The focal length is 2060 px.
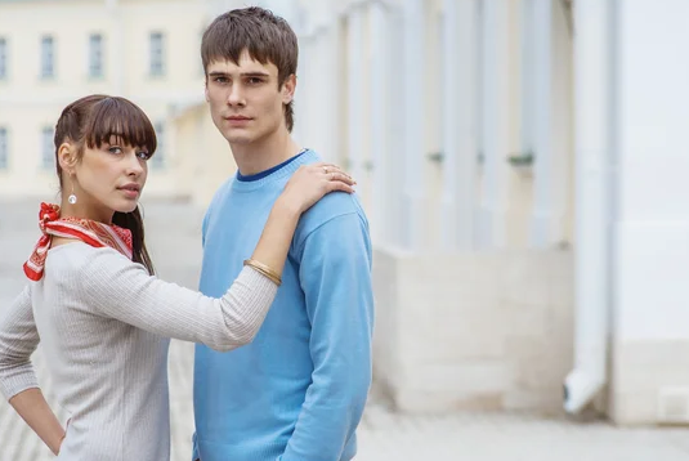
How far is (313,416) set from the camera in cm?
374

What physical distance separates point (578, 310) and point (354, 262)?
7679mm

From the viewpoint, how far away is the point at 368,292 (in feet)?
12.5

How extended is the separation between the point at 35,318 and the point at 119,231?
0.24 meters

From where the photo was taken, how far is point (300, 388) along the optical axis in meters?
3.86

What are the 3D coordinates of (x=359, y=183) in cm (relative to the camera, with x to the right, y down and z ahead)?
(19, -57, 2498)

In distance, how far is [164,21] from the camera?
76.1 m

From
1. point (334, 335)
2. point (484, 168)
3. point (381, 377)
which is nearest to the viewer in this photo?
point (334, 335)

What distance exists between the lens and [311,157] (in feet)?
13.2

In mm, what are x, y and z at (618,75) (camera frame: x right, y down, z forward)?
(1513, -856, 11382)

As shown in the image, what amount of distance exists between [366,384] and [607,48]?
793cm

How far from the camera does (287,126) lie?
13.4 ft

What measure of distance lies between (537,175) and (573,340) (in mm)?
2555

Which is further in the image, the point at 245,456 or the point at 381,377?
the point at 381,377

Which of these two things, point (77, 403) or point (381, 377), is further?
point (381, 377)

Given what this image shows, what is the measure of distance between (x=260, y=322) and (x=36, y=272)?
0.47 m

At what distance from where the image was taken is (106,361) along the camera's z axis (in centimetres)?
389

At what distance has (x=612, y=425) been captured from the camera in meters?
11.1

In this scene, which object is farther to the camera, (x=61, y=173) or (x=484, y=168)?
(x=484, y=168)

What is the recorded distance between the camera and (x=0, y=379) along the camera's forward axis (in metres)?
4.33

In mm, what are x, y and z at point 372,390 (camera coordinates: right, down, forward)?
(180, 1018, 13096)

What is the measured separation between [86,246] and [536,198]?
419 inches

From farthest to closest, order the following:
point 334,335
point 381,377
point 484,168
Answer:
1. point 484,168
2. point 381,377
3. point 334,335
